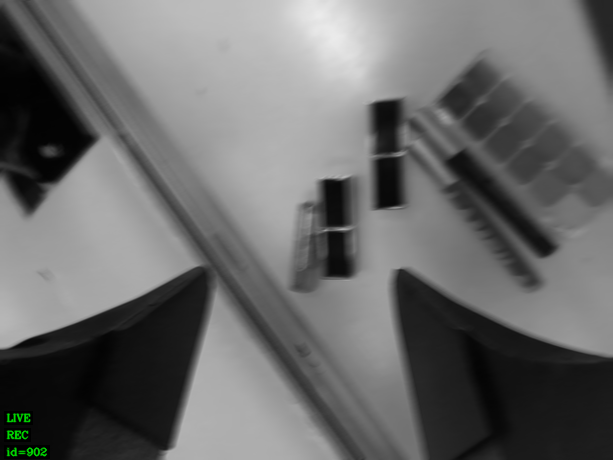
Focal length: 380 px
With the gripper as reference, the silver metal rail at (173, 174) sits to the left.
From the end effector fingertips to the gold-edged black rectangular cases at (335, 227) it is 12.7 centimeters.
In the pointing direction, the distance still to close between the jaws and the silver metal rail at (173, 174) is 15.9 centimeters.
